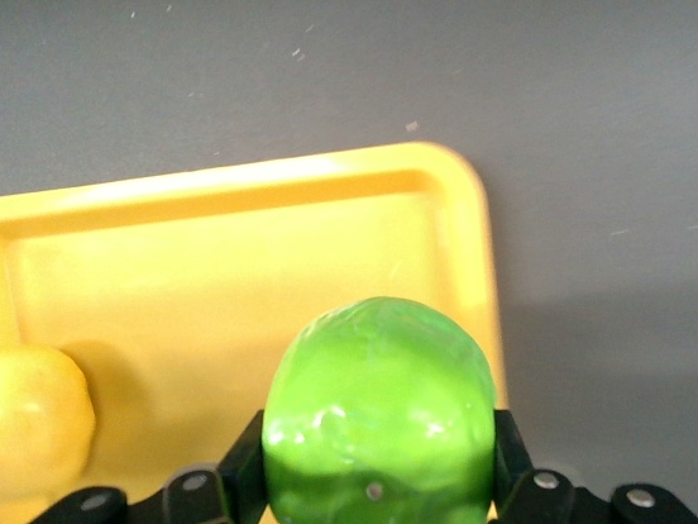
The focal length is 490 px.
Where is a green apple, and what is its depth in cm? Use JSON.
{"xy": [378, 433], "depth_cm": 12.0}
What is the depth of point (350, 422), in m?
0.121
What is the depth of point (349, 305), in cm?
15.3
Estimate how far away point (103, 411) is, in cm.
30.7
